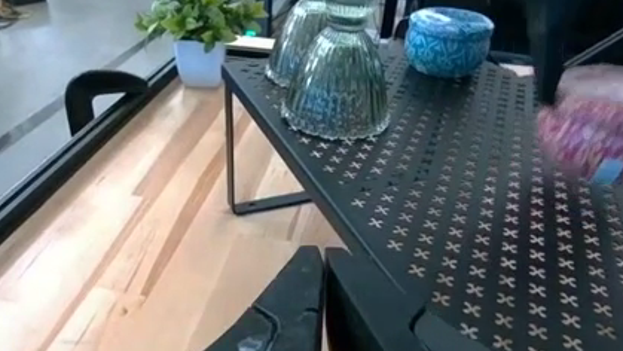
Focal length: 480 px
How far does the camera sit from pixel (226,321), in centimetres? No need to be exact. Its depth is about 34 centimetres.
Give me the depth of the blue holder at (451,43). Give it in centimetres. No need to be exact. It's about 36 centimetres away.
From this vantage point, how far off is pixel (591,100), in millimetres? Pixel (591,100) sits about 237 millimetres away.
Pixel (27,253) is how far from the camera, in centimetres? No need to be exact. Maybe 37 centimetres.
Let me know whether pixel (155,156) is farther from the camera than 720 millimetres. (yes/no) no
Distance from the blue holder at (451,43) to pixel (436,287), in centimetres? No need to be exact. approx 23 centimetres
